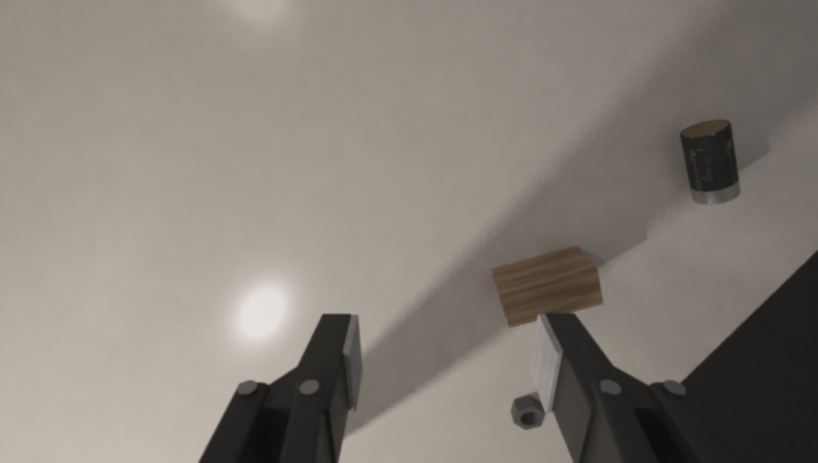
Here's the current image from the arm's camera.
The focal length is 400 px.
Looking at this wrist-camera photo, should the end effector go up or down to be pointed right at the nut?
Answer: down
Straight-line distance, gripper fingertips to the spot at (480, 371) in centimeters? Roughly is fine. Digits only.
Answer: 34
In the wrist view, how should the gripper be shifted to sit in line with the battery in centimeters? Roughly is fine. Digits only. Positive means right and down.
Answer: (22, -1)
In this camera frame, is the spot at (252, 106) above or below where the gripper is pointing, i.e. should it move up or down?
Answer: up
Along the gripper's pointing direction, would the nut lie beyond a 10 cm advance? Reply YES or NO.
Answer: YES
what's the side-to-side gap from the fingers to the block
Measure in centimeters. Roughly is fine. Digits only. Use signs: + is right.
Answer: 10
Should the jaws be shifted right to match up with the nut? Reply YES or NO.
Answer: YES
Please report the left/right offset of the spot at (252, 106) from the gripper. Measure in centimeters. Roughly is fine. Digits only. Count right as positive.
Answer: -15
